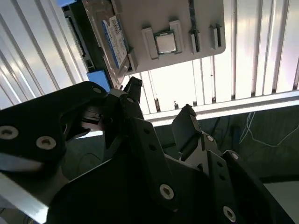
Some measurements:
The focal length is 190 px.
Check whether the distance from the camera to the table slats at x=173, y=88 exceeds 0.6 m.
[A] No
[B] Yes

[A] No

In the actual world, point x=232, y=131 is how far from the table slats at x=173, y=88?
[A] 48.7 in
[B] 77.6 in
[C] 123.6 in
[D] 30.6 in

[A] 48.7 in

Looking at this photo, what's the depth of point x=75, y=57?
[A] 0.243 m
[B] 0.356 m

[B] 0.356 m

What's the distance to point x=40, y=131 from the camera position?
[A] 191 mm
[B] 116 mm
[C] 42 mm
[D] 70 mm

[D] 70 mm

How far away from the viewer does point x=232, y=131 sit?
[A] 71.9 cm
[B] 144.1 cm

[B] 144.1 cm

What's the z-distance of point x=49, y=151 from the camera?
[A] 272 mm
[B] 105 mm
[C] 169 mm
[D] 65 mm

[D] 65 mm

